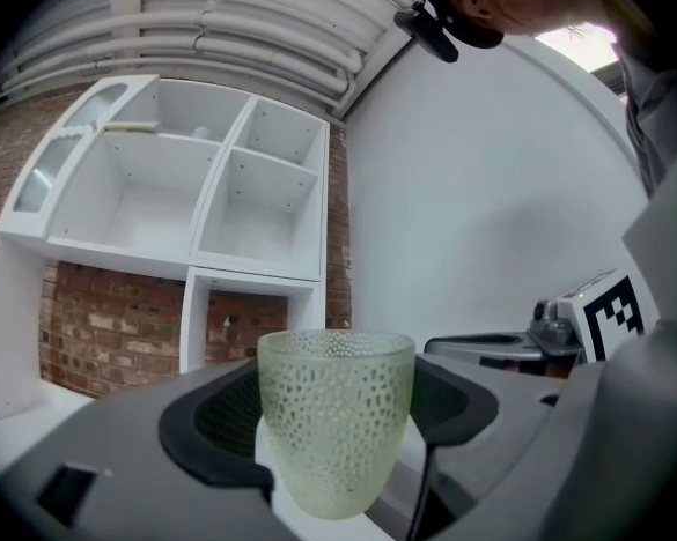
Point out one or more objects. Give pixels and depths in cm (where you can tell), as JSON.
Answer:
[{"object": "upright cup", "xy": [338, 427], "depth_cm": 4.8}, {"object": "shelf", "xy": [151, 201]}]

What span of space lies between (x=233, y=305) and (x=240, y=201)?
377 millimetres

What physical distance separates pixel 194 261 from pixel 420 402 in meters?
0.384

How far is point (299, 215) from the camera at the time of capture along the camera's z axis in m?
0.593

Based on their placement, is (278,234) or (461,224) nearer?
(461,224)

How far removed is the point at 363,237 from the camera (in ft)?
2.742

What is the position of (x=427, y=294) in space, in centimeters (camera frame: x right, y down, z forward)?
(28.5, 7.4, 52.0)

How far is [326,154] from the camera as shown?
1.752 ft

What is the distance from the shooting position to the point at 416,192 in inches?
24.07

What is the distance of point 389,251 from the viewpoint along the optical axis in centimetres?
69.0

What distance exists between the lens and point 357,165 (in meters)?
0.988

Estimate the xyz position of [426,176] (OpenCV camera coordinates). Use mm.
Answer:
(329, -356, 575)

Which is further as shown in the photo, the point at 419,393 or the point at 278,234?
the point at 278,234

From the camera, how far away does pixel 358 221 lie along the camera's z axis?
89.6 cm

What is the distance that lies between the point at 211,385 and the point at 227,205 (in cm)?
64.8

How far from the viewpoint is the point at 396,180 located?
0.705m

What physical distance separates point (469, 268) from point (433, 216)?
0.714 feet

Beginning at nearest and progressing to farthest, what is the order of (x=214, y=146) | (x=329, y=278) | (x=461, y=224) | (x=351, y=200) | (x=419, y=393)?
(x=419, y=393), (x=214, y=146), (x=461, y=224), (x=329, y=278), (x=351, y=200)
